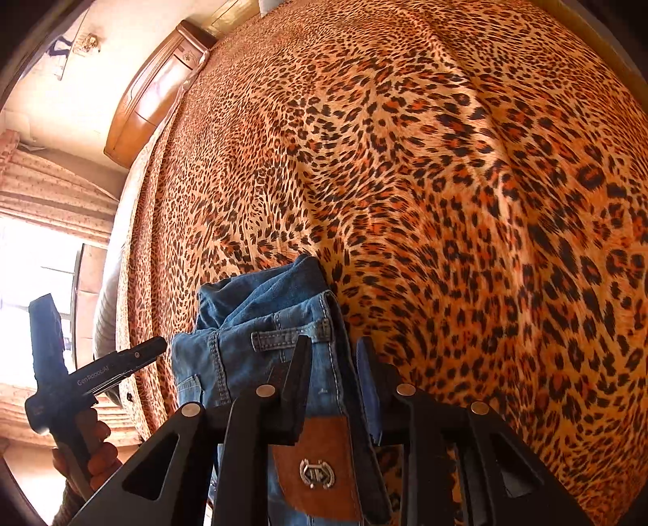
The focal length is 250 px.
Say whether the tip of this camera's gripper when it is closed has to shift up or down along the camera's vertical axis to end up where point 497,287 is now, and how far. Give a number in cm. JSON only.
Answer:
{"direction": "up", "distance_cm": 2.9}

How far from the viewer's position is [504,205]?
0.13m

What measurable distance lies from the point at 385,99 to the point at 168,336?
1.464 ft

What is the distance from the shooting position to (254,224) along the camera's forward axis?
25.8cm

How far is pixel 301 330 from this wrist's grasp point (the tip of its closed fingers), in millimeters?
44

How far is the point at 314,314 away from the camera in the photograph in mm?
167

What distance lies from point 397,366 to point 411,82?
9.99 inches

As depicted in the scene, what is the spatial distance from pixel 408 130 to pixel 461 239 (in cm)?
10.8

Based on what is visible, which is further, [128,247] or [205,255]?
[128,247]

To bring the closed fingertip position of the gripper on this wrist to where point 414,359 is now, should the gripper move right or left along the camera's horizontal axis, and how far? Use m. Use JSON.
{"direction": "right", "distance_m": 0.055}

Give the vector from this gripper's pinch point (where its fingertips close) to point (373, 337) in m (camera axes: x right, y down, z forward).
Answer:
(0.029, 0.006, 0.039)

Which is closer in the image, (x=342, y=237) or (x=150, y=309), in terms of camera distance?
(x=342, y=237)

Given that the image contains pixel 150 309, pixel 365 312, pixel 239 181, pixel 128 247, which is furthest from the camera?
pixel 128 247

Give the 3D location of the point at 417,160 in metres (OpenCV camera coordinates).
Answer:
(0.069, -0.091, 0.171)

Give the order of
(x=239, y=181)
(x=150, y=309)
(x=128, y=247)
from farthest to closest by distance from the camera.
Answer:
1. (x=128, y=247)
2. (x=150, y=309)
3. (x=239, y=181)

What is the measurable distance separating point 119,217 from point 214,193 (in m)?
2.15

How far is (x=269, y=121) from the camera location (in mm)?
287

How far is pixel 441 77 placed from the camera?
0.16 meters

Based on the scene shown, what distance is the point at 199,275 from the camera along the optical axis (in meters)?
0.30

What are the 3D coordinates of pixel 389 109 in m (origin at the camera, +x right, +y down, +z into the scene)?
(0.056, -0.156, 0.191)

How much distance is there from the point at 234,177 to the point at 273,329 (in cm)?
22.9

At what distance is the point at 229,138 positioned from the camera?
33.9 centimetres

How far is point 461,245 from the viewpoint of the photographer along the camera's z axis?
14.7 centimetres

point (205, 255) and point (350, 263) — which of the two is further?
point (205, 255)

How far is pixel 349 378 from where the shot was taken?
14.9cm

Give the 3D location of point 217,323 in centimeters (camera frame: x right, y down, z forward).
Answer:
(-11.6, 4.8, 23.6)

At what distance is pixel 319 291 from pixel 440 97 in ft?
0.66
